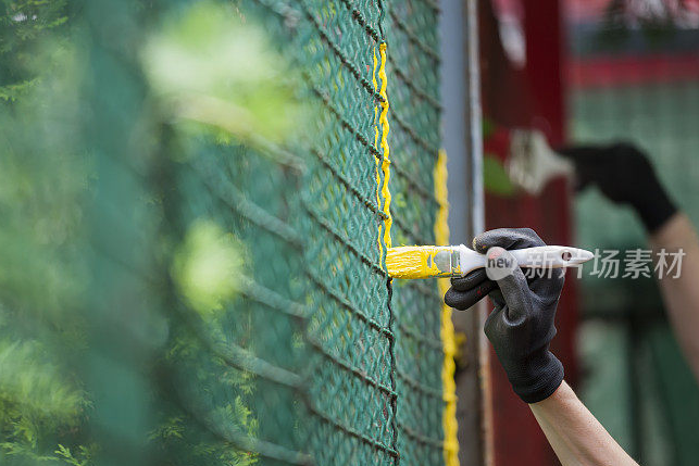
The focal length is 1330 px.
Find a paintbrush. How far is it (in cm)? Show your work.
Position in the image: (474, 260)
Edge pixels: (385, 262), (591, 255)
Span in the image = sqrt((591 - 385)^2 + (262 - 255)^2) = 206 px
Physical span ≈ 19.0 cm
Distance from the camera = focal length * physical span / span in the image = 1330 * 19.0 / 206 = 122.7 cm
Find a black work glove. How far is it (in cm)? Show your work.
Position in the image: (517, 314)
Edge pixels: (491, 231), (541, 399)
Span in the image = sqrt((541 - 491)^2 + (399 - 231)^2) = 175 px
Physical span ≈ 17.2 cm
Distance from the camera = focal length * physical span / span in the image = 1330 * 17.2 / 175 = 130.7 cm
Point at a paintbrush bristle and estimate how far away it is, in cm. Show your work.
Position in the image: (415, 262)
Edge pixels: (385, 262), (449, 265)
Span in the image = sqrt((449 - 385)^2 + (265 - 262)^2) = 64 px
Physical span ≈ 5.8 cm
Distance from the camera = focal length * physical span / span in the image = 1330 * 5.8 / 64 = 120.5 cm
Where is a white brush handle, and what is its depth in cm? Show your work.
Position in the image: (528, 257)
Edge pixels: (460, 259), (593, 255)
Span in the image = sqrt((593 - 460)^2 + (259 - 255)^2) = 133 px
Physical span ≈ 12.5 cm
Distance from the camera = focal length * physical span / span in the image = 1330 * 12.5 / 133 = 125.0 cm
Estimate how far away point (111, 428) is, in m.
0.807
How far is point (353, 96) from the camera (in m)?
1.194
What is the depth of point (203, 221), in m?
0.855
